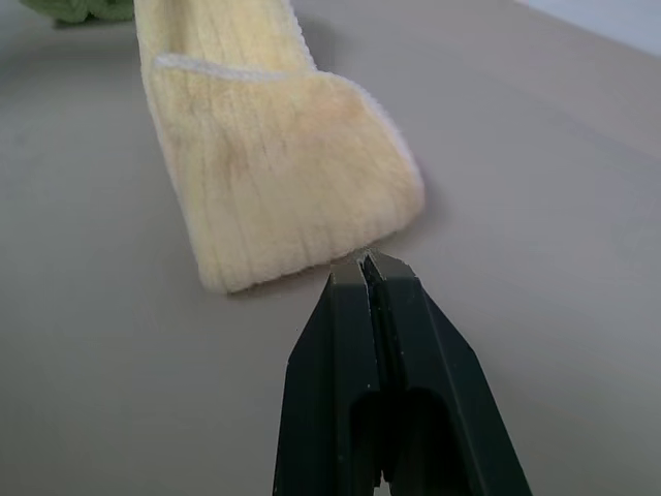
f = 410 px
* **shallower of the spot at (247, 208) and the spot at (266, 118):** the spot at (247, 208)
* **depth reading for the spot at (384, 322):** 6.8cm
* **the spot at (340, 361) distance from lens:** 6.1cm
